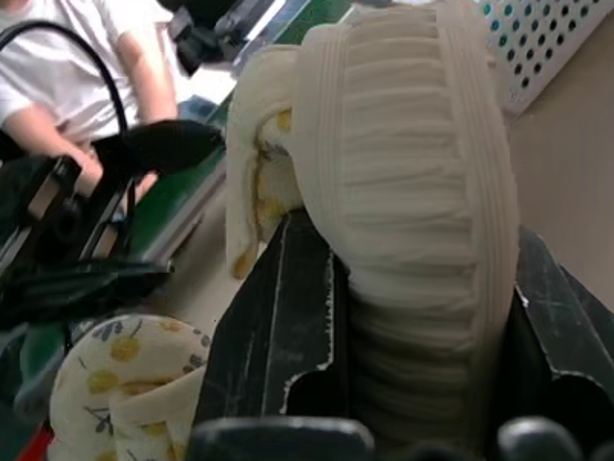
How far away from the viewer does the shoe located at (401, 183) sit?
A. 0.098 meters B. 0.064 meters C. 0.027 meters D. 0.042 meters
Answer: B
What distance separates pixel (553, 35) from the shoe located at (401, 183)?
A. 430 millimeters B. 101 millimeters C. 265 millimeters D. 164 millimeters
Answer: A
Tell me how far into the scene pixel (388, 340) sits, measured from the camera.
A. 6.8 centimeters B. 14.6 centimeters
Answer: A
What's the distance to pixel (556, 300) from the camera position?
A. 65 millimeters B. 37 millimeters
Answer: A
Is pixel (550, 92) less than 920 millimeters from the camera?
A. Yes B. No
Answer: A
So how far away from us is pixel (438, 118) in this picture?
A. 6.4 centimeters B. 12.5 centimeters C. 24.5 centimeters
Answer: A
